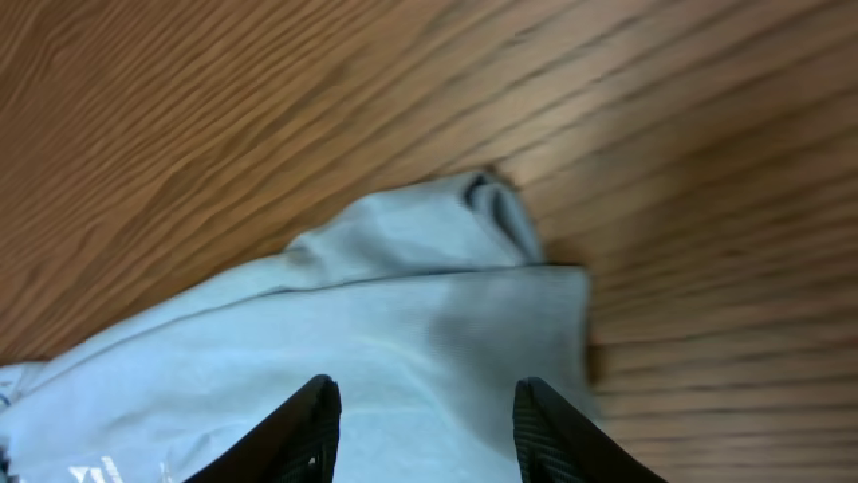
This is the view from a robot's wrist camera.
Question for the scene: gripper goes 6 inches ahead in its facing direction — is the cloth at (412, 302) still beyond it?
no
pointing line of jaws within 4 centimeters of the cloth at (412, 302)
yes
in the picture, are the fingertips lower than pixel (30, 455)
no
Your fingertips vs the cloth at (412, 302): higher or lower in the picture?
lower
